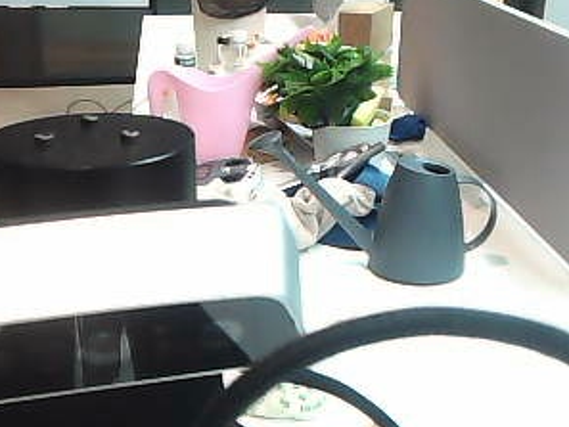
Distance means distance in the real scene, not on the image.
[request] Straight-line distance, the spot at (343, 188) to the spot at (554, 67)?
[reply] I'd say 36.8 cm.
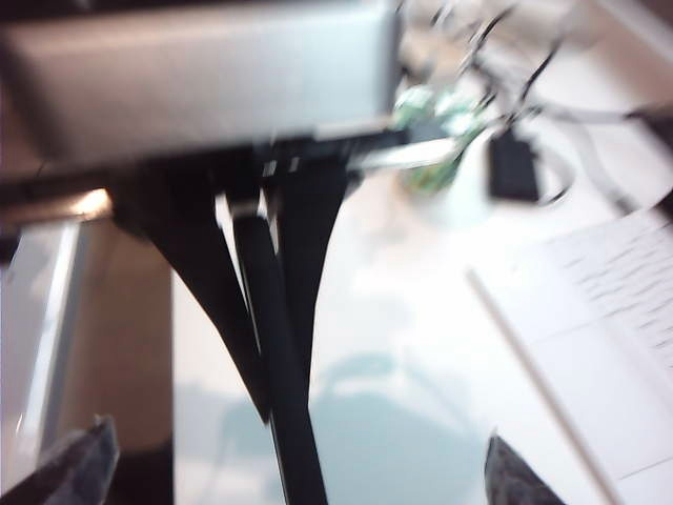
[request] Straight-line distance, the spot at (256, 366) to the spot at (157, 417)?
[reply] I'd say 28.3 cm.
